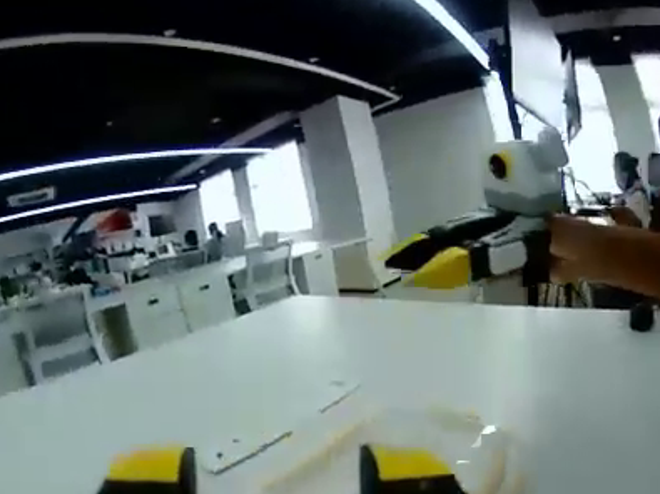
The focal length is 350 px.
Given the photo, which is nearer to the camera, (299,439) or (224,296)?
(299,439)

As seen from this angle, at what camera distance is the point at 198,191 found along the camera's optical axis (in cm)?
574.5

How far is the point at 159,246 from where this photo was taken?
4.644 m

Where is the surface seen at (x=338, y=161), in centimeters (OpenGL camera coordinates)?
(13.4, 117.3, -472.0)

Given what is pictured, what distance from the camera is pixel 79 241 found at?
4363 mm

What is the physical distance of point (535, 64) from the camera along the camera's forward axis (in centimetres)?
74.4

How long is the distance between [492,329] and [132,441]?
690 millimetres

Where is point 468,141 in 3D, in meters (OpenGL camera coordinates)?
(2.029, 1.546, -4.658)

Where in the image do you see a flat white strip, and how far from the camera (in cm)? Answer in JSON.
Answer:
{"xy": [276, 429], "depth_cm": 42.1}

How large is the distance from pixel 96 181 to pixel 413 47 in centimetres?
505.6

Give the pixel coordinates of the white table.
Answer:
(602, 404)

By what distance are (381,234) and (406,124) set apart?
6.029 ft

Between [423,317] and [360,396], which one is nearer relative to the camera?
[360,396]

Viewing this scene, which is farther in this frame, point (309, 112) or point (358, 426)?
point (309, 112)

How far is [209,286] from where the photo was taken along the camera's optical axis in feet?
7.996

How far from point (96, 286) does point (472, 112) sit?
5134 millimetres

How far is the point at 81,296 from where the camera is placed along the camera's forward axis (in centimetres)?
167.0

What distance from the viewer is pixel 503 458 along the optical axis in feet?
0.963

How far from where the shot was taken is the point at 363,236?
4631 millimetres
